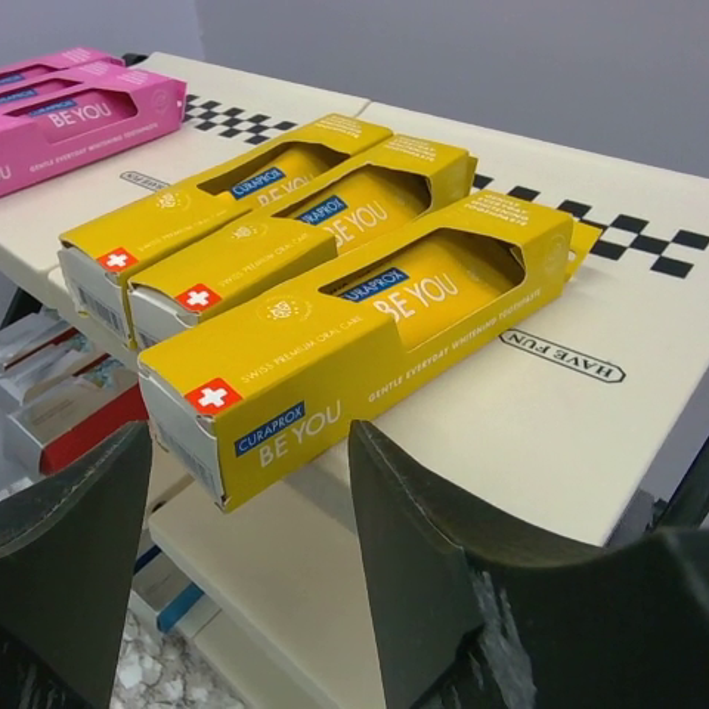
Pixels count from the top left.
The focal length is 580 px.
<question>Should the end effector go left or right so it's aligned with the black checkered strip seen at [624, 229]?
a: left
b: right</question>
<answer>b</answer>
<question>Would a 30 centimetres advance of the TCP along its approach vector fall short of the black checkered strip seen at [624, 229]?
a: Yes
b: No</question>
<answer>b</answer>
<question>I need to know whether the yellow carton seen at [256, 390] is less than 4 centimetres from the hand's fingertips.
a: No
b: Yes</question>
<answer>b</answer>
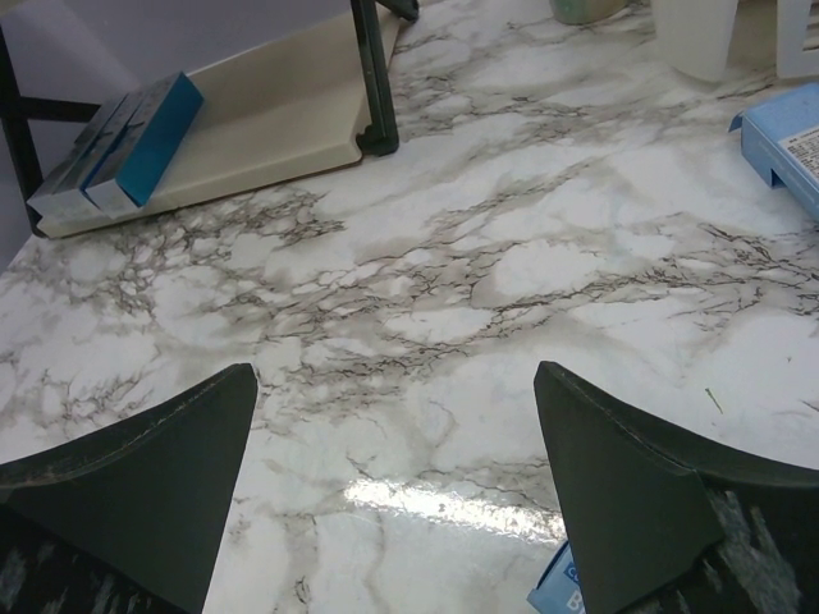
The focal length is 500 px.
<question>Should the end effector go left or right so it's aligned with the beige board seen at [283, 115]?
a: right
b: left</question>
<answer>b</answer>
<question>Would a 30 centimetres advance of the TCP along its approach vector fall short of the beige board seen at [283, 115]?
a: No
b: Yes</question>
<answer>b</answer>
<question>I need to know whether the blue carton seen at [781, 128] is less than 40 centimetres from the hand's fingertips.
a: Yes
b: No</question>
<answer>a</answer>
